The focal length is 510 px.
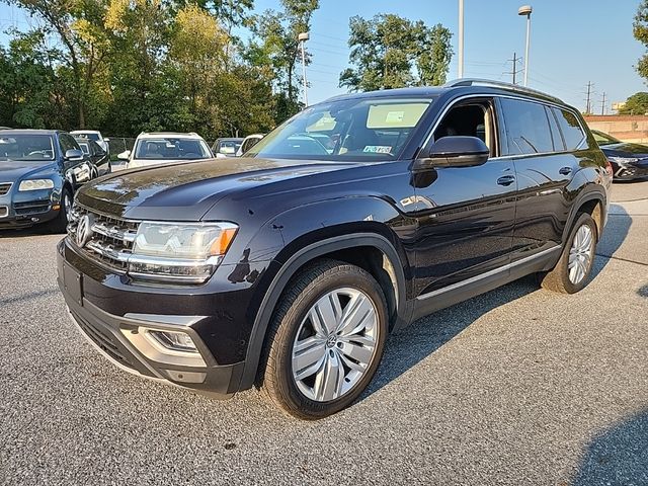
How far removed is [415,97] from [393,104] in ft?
0.52

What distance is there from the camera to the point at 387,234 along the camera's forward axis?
8.89 feet

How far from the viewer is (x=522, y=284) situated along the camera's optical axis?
4.95m

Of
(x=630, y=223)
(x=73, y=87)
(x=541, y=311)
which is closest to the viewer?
(x=541, y=311)

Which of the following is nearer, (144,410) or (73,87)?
(144,410)

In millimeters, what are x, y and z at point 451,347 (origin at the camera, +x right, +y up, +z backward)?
(873, -720, -3482)

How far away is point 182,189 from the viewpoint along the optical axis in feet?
7.89

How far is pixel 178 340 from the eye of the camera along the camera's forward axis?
7.21 feet

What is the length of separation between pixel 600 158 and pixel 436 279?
2960mm

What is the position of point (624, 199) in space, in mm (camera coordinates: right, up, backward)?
(6571, 942, -11102)

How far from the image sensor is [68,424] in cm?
254

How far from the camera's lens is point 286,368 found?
2.38m

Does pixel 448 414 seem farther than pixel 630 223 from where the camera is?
No

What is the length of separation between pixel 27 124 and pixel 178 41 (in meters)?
11.2

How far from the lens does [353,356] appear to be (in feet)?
8.74

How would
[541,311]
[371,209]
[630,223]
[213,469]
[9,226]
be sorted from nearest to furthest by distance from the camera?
[213,469]
[371,209]
[541,311]
[9,226]
[630,223]

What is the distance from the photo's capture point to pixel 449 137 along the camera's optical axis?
296 centimetres

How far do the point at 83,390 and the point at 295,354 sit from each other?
52.6 inches

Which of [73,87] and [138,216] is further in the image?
[73,87]

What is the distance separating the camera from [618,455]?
91.5 inches

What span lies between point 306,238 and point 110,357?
114 cm

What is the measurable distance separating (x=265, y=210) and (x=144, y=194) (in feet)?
2.08

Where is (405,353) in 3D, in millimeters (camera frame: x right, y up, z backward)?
(542, -738, -3375)
